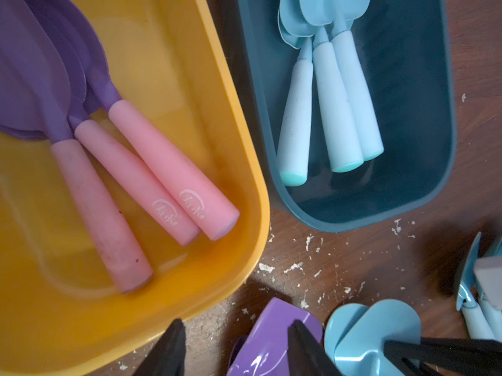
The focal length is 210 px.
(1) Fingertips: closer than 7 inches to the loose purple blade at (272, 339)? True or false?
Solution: true
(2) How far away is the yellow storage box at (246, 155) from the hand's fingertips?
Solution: 3.1 inches
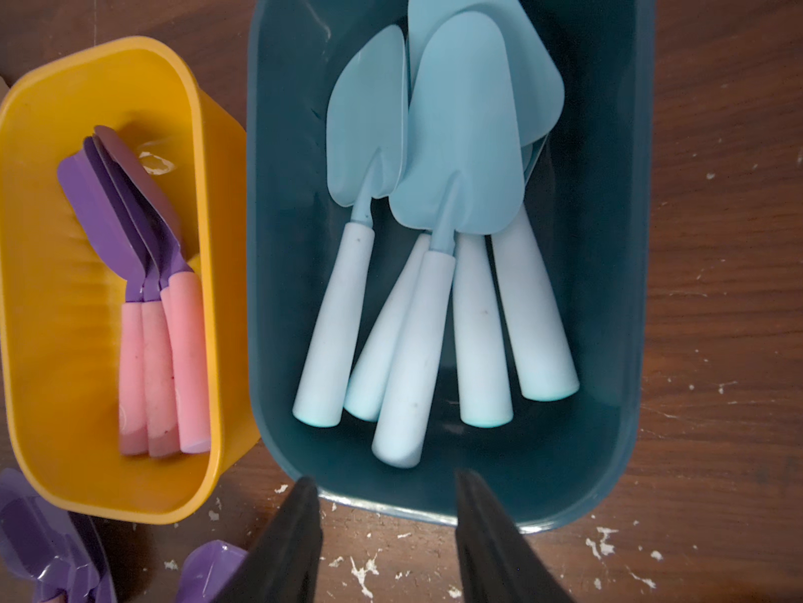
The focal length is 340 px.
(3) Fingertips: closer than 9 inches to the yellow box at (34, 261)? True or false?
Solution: false
